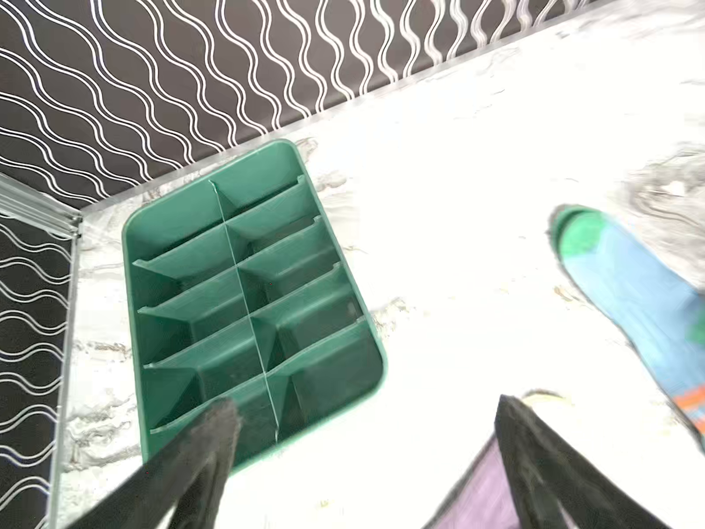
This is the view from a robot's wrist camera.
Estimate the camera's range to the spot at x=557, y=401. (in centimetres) 30.0
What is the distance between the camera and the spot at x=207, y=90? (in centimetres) 44.6
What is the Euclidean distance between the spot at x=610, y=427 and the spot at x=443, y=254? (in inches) 9.0
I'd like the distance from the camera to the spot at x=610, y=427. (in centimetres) 28.4
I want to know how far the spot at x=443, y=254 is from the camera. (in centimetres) 37.3
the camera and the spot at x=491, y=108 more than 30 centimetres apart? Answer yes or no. yes
